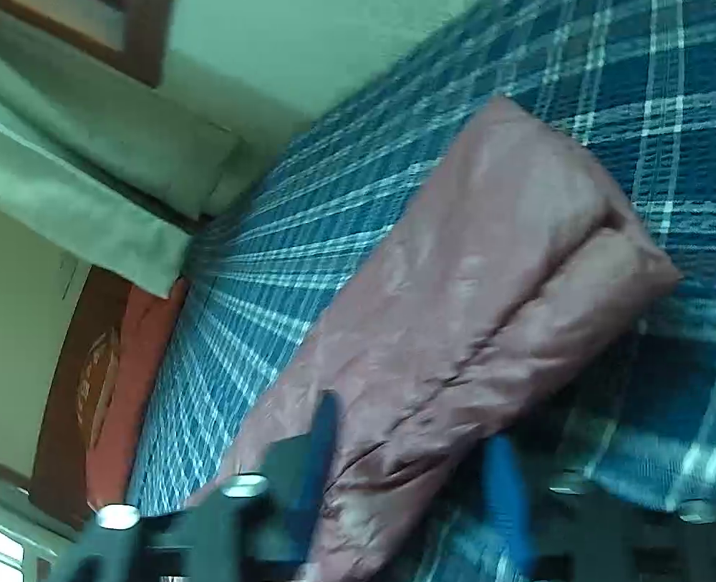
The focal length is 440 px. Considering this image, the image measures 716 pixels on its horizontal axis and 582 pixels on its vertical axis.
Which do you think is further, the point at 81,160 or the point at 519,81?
the point at 81,160

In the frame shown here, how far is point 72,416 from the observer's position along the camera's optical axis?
1572mm

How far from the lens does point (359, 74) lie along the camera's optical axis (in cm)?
51.6

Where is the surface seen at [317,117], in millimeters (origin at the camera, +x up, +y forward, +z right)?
(273, 663, -68)

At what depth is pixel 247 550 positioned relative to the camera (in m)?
0.06

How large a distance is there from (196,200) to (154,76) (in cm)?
25.7

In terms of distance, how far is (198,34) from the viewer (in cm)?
54.0

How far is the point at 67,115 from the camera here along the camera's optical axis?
0.69 metres

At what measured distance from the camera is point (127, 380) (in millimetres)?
1289

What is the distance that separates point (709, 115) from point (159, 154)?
863 millimetres

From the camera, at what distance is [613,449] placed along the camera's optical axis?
0.357ft

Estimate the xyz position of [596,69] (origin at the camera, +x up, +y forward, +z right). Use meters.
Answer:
(0.111, 0.177, 0.115)

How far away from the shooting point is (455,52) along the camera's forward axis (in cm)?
33.4

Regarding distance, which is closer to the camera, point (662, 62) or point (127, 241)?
point (662, 62)

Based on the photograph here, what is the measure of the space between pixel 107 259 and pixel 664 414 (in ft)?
2.95

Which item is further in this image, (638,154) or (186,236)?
(186,236)

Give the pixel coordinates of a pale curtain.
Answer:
(24, 169)

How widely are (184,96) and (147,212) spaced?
230mm
